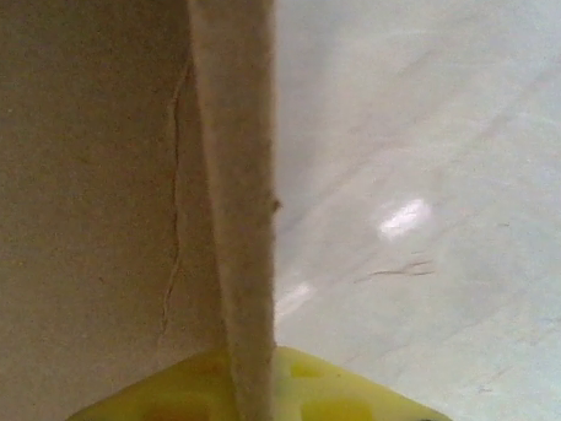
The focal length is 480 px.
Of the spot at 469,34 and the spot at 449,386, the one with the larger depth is the spot at 449,386.
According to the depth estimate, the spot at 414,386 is 14.9 cm from the camera.
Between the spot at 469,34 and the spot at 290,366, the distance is 8.7 cm.
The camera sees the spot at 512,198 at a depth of 13.3 cm.
